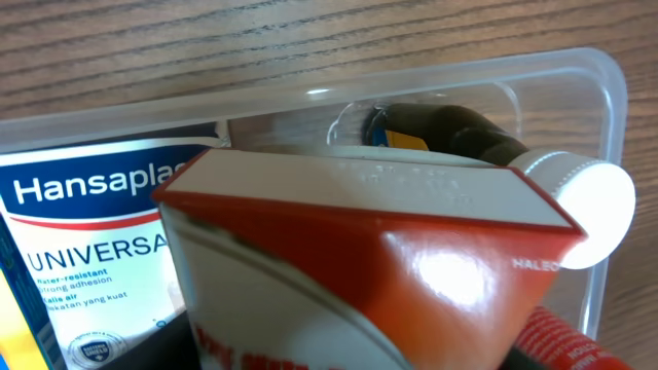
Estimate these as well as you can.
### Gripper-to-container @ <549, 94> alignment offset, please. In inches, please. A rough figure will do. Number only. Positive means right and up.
[6, 1]

